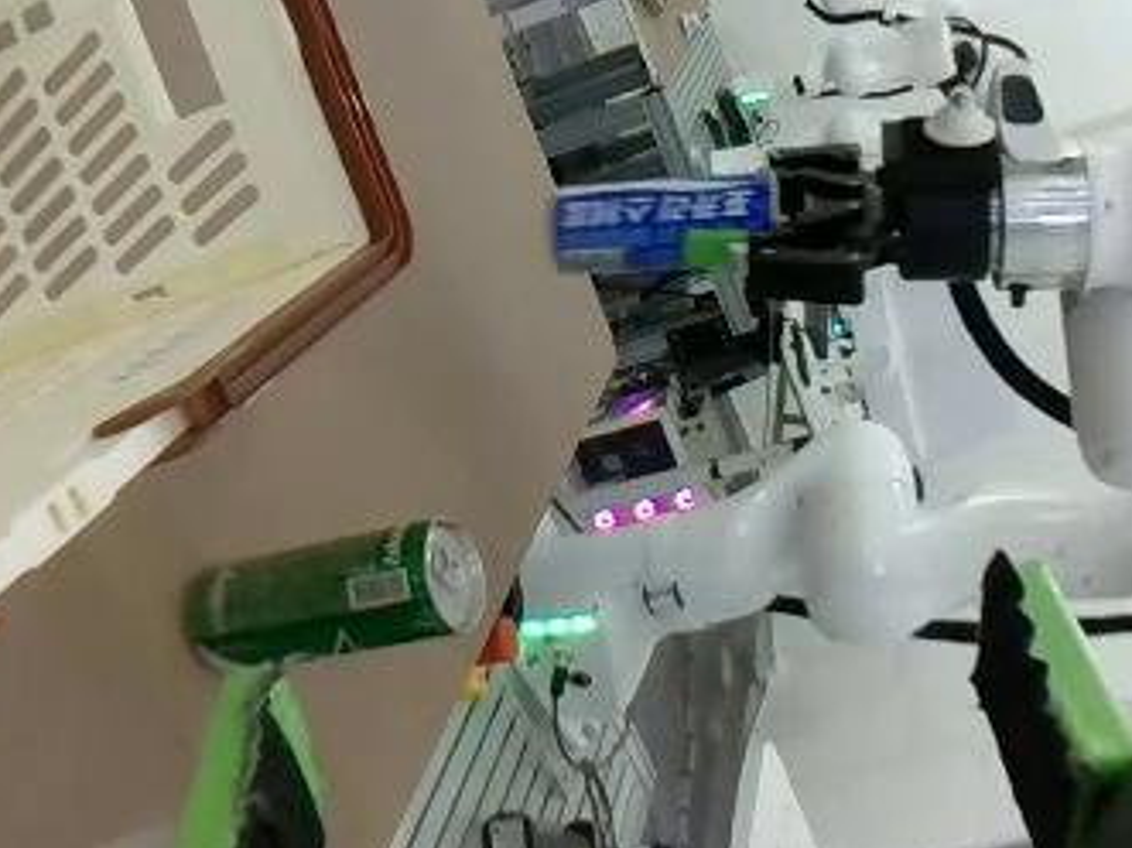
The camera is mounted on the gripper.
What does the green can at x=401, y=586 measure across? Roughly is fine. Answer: The green can at x=401, y=586 has a width of 0.05 meters.
